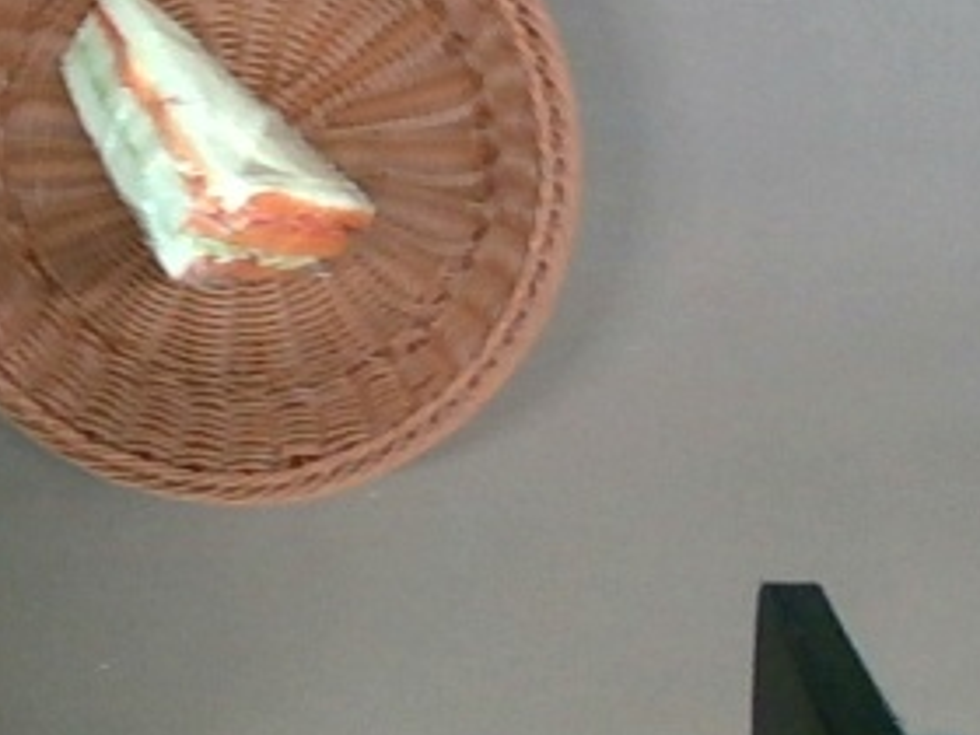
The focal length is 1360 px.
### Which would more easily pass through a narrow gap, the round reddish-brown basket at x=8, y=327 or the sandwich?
The sandwich

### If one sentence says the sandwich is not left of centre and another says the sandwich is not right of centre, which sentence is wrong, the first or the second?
The first

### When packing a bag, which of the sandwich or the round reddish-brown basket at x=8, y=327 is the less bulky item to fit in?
The sandwich

